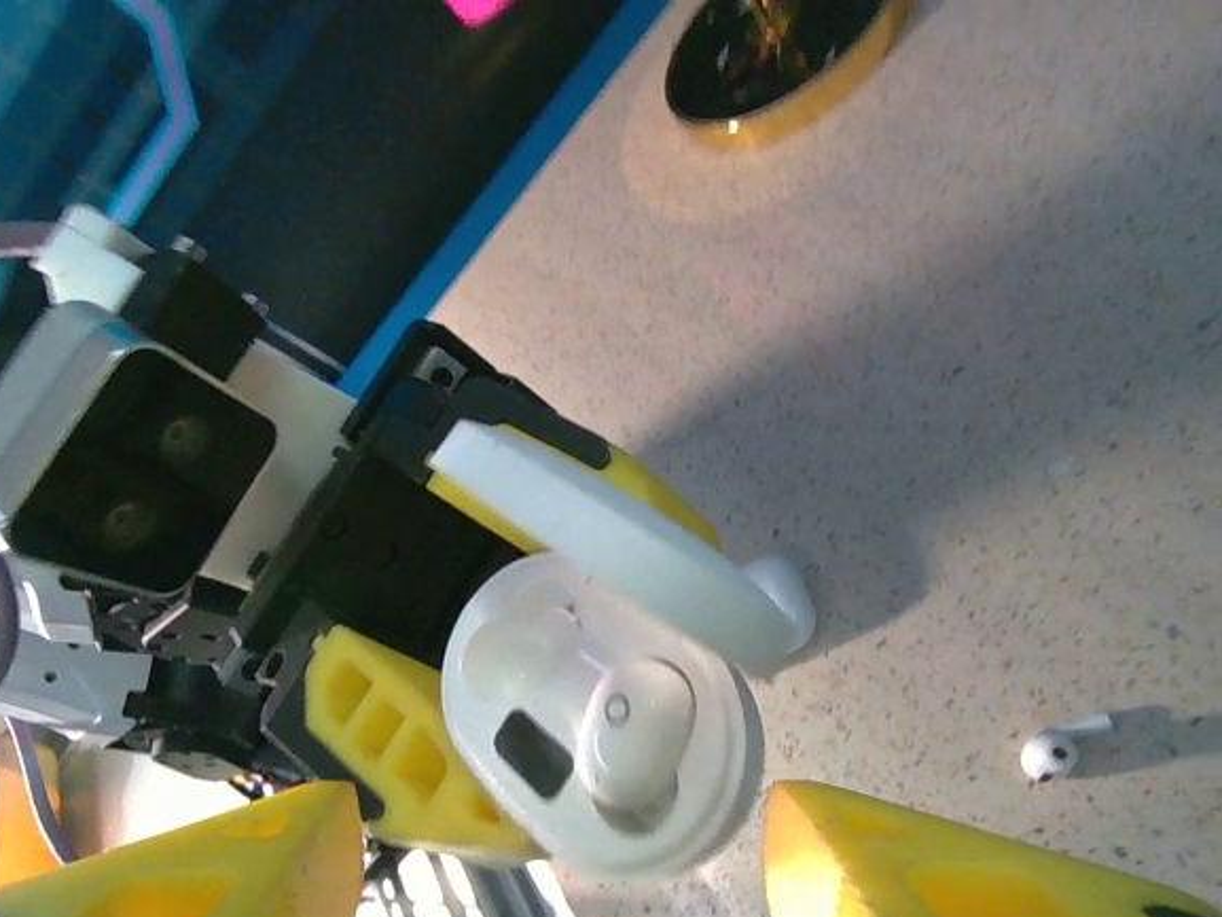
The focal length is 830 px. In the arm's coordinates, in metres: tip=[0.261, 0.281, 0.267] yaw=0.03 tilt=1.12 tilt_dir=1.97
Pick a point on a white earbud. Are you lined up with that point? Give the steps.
White earbud: pixel (1051, 750)
Where the gripper would land if it went straight down: (687, 854)
Gap right in the image ≈ 0.020 m
Gap up in the image ≈ 0.054 m
Image right, in the arm's axes = (cos(yaw), sin(yaw)) = (cos(0.03), sin(0.03)) = (1.000, 0.030)
Image up, in the arm's axes = (-sin(yaw), cos(yaw)) = (-0.030, 1.000)
Move = gap right × image right + gap up × image up = 0.020 × (1.000, 0.030) + 0.054 × (-0.030, 1.000) = (0.018, 0.055) m
New position = tip + move = (0.261, 0.281) + (0.018, 0.055) = (0.279, 0.336) m
Distance to move = √(0.018² + 0.055²) = 0.058 m
Lined up (within 0.02 m)? 0.058 ≥ 0.02, so no
